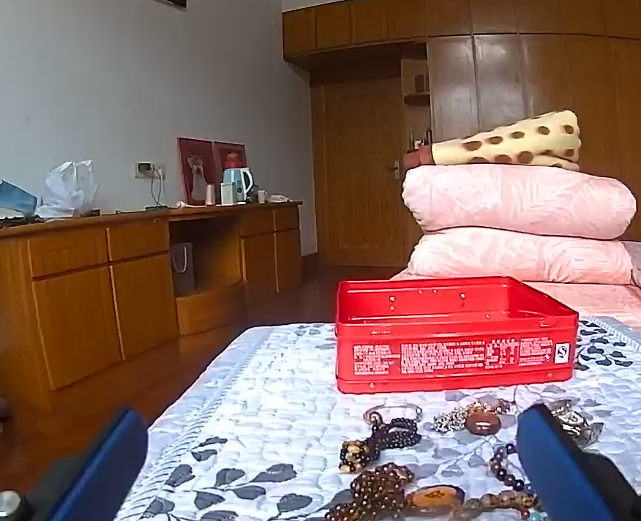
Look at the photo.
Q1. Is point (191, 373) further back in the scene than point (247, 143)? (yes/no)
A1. No.

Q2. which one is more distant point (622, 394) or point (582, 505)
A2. Point (622, 394).

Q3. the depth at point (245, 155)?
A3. 3.46 m.

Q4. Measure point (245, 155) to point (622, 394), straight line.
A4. 3.37 m.

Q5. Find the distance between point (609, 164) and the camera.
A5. 3.01 m.

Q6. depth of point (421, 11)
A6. 3.44 m.

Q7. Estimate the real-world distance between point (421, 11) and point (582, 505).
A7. 4.13 m.

